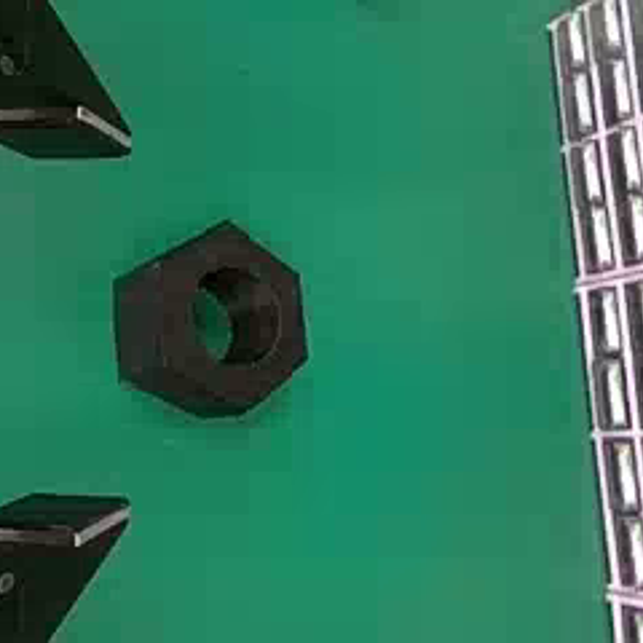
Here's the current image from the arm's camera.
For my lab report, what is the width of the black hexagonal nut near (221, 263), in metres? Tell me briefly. The true width of the black hexagonal nut near (221, 263) is 0.101 metres.
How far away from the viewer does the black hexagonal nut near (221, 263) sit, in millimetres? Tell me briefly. From the viewpoint of this photo, the black hexagonal nut near (221, 263) is 286 millimetres away.
